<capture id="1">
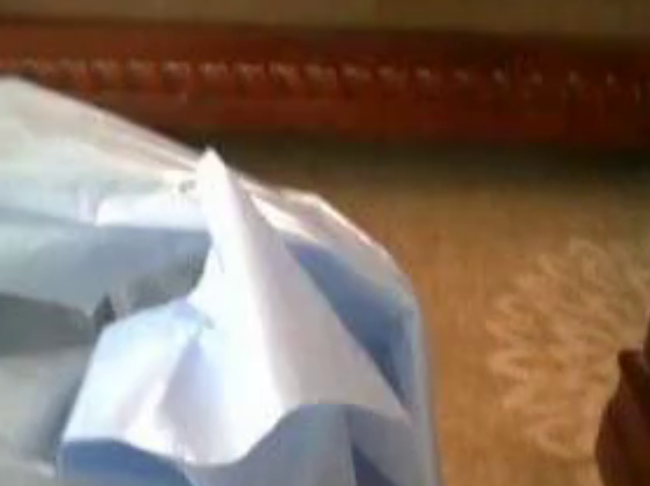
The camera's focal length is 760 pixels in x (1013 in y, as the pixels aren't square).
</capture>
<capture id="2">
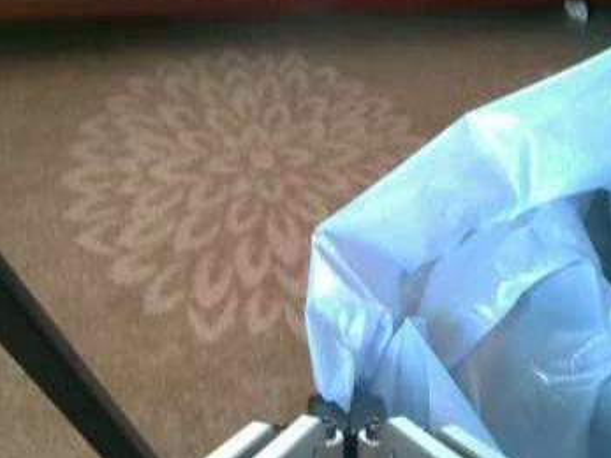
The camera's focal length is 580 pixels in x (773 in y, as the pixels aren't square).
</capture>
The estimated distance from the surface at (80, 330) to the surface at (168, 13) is 14.0 inches.
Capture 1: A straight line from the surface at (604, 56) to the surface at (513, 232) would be 6.6 inches long.
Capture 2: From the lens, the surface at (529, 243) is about 7.7 inches away.
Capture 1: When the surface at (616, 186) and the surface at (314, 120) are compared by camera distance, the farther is the surface at (616, 186).
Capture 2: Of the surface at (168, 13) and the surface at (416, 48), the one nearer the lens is the surface at (168, 13).
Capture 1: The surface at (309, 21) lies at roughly 33.6 inches from the camera.
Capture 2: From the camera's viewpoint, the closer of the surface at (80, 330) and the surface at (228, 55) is the surface at (80, 330).
